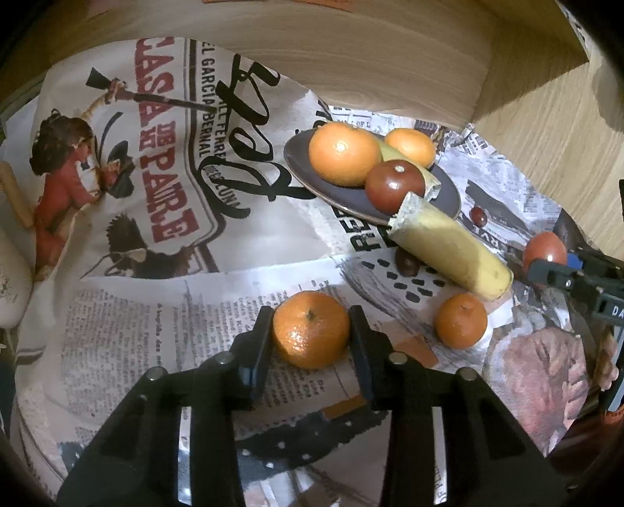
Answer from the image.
Operator: If a fog effect that thickens with distance were added to this image, which of the small orange at pixel column 311, row 323 or the dark red tomato at pixel column 390, row 180 would look more washed out?
Robot: the dark red tomato
Operator: If y increases upward from the bottom of the image, is the y of the dark red tomato at pixel column 390, row 180 minus the y of the small orange at pixel column 311, row 323 positive or negative?
Robot: positive
